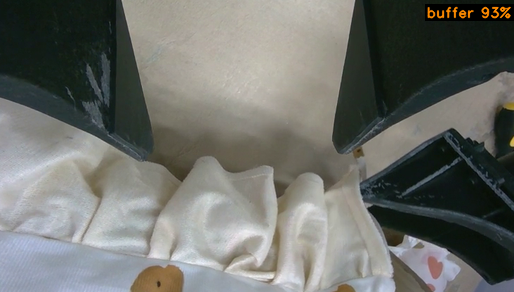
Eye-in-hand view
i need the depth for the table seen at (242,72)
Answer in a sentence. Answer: It's about 322 millimeters away.
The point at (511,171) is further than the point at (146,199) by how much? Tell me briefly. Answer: 33 millimeters more distance.
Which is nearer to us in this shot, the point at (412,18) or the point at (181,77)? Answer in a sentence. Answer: The nearer one is the point at (412,18).
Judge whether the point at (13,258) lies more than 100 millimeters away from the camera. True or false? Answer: True
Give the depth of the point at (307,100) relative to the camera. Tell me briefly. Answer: 365 millimeters.
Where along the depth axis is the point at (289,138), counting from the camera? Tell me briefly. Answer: Looks like 381 millimeters.
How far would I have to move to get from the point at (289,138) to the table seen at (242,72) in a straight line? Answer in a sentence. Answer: The distance is about 106 millimeters.
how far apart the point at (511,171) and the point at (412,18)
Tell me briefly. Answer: Around 217 millimeters.
